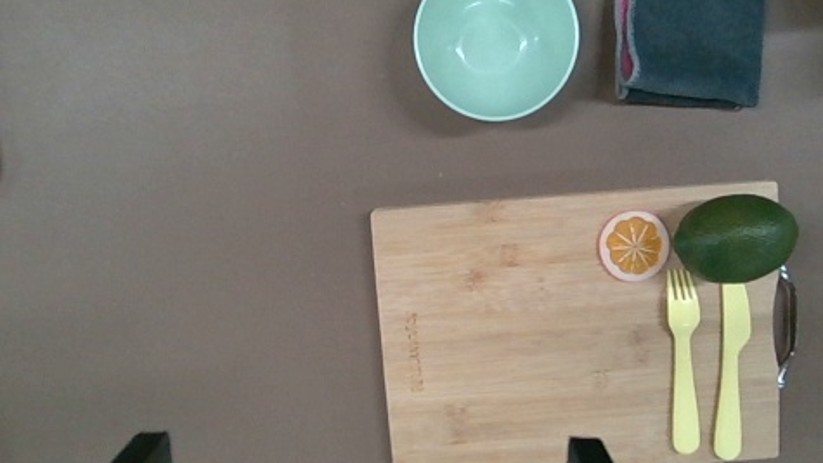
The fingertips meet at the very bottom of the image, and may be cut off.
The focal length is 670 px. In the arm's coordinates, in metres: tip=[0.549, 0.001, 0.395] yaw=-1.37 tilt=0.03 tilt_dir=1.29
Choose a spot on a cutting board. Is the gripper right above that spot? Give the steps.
Cutting board: at (517, 349)
Going straight down, the gripper lands at: (416, 234)
Gap right in the picture ≈ 0.082 m
Gap up in the picture ≈ -0.097 m
Picture right, in the arm's axes = (cos(yaw), sin(yaw)) = (cos(-1.37), sin(-1.37)) = (0.199, -0.980)
Picture up, in the arm's axes = (-sin(yaw), cos(yaw)) = (0.980, 0.199)
Move = gap right · picture right + gap up · picture up = 0.082 · (0.199, -0.980) + (-0.097) · (0.980, 0.199) = (-0.079, -0.100) m
Goal = tip + move = (0.549, 0.001) + (-0.079, -0.100) = (0.470, -0.099) m
Length of the move = √((-0.079)² + (-0.100)²) = 0.127 m
Lined up (within 0.02 m)? 0.127 ≥ 0.02, so no
